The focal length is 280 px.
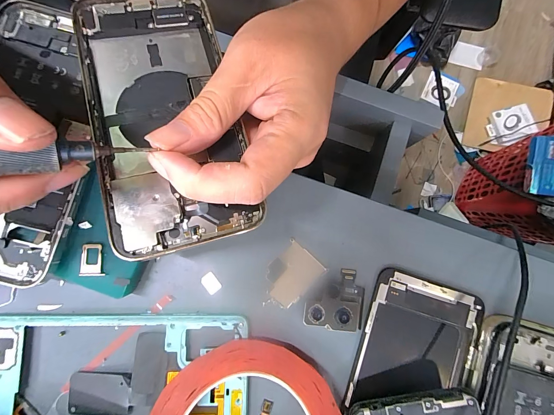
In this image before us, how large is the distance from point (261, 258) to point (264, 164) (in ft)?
0.263

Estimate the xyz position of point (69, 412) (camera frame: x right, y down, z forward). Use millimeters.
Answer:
(-127, 126, 172)

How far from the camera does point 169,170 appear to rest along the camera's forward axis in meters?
0.126

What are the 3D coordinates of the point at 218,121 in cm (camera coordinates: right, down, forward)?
(-3.0, -4.4, 14.2)

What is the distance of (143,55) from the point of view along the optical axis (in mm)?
168

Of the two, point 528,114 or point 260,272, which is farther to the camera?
point 528,114

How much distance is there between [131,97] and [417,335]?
0.270 m

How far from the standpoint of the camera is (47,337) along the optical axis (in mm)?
174

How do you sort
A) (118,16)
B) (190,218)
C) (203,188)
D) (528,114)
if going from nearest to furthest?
(203,188)
(190,218)
(118,16)
(528,114)

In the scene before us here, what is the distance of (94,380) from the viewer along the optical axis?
17.2 cm

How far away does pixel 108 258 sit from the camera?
0.538ft

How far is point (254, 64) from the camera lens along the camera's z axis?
143mm

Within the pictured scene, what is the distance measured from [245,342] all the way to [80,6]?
0.223 metres

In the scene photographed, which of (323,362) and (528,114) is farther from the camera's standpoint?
(528,114)

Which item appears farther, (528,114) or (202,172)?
(528,114)

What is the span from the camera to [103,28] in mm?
165

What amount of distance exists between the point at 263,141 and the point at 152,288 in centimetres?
12.2

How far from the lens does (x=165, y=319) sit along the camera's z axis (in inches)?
6.90

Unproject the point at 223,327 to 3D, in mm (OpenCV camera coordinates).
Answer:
(-34, 76, 176)

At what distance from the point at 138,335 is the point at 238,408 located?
0.076m

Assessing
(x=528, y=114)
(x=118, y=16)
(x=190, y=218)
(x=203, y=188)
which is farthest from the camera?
(x=528, y=114)

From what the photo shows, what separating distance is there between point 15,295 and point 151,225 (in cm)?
11.8

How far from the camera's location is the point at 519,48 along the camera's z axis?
39.25 inches
